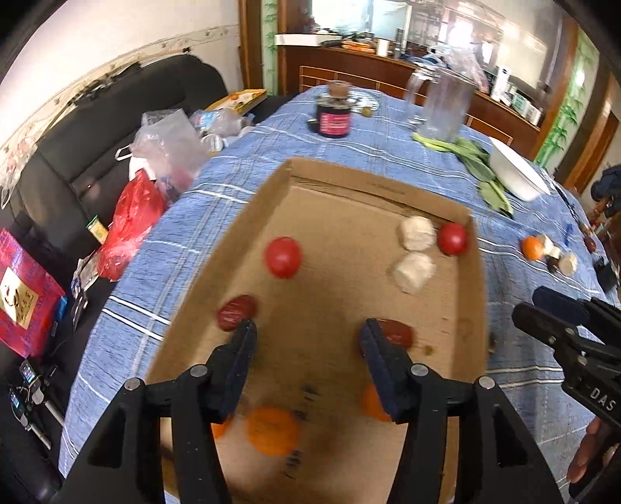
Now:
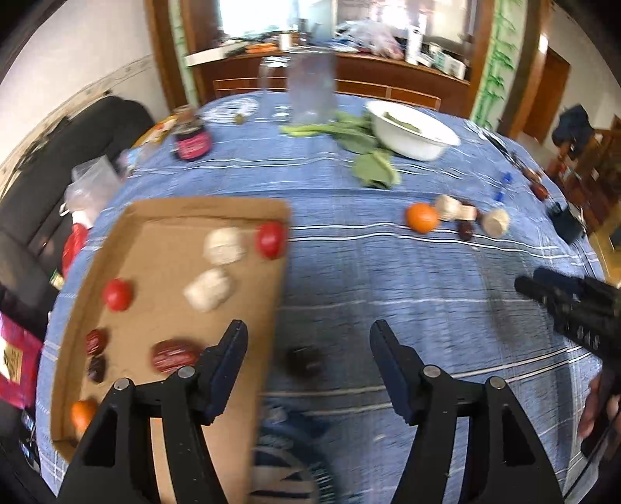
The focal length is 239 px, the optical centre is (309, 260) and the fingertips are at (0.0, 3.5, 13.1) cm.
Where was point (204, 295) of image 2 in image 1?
[418, 277]
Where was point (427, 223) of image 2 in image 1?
[536, 253]
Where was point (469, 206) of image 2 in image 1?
[556, 247]
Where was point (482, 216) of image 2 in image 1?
[561, 257]
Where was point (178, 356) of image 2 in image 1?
[397, 335]
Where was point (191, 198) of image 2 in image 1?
[377, 176]
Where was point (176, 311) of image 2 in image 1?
[368, 288]
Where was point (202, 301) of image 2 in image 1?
[416, 282]
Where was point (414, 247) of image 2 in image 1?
[528, 270]
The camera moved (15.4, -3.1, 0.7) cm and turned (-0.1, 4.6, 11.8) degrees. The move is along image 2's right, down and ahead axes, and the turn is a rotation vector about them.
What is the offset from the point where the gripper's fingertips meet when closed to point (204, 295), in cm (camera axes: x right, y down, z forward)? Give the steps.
In image 1: (418, 277)
Lens distortion: too large to triangulate
Estimated depth ≈ 17.1 cm
Right of the camera ≈ -8.1 cm
Down from the camera ≈ 2.7 cm
Offset = (right, down, depth) - fingertips = (-8.1, 2.7, 17.1) - (0.0, 3.5, 13.1) = (-8.1, -0.8, 4.0) cm
Between the fingers? no
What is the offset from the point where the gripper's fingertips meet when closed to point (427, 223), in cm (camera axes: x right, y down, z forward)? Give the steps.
In image 1: (536, 253)
Lens distortion: too large to triangulate
Estimated depth ≈ 21.7 cm
Right of the camera ≈ 11.9 cm
Down from the camera ≈ -3.8 cm
Offset = (right, down, depth) - fingertips = (11.9, -3.8, 21.7) - (0.0, 3.5, 13.1) = (11.9, -7.3, 8.6) cm
Between the fingers? no
